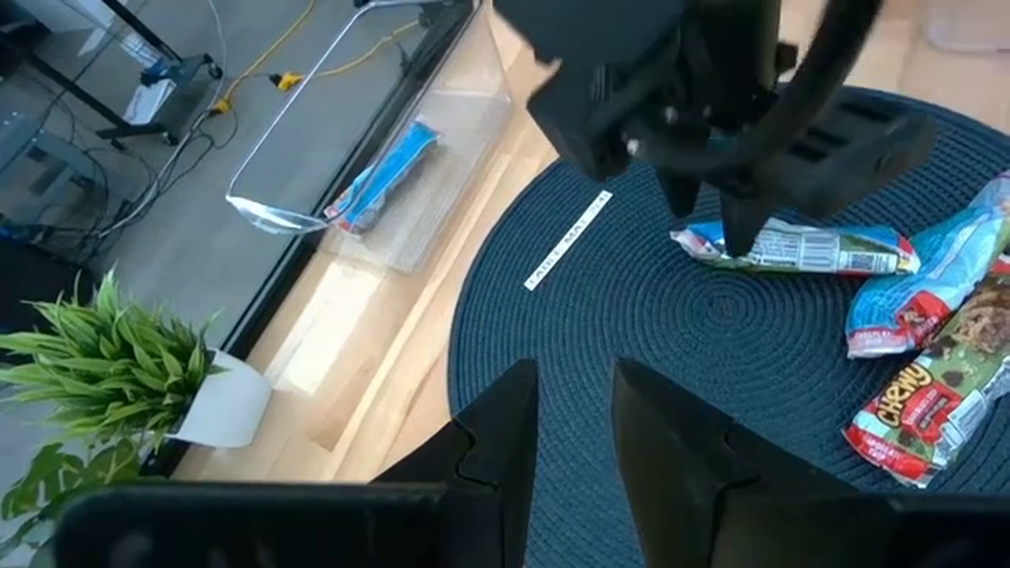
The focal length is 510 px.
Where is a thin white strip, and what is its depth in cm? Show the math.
Location: (570, 237)
Endpoints: (527, 289), (608, 192)
Size in pixels = sqrt((608 - 527)**2 + (289 - 192)**2) = 126 px
True size ~ 9.8 cm
Distance = focal length * true size / size in pixels = 510 * 9.8 / 126 = 39.7 cm
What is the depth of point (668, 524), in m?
0.076
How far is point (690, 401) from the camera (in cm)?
8.2
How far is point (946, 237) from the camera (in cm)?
27.0
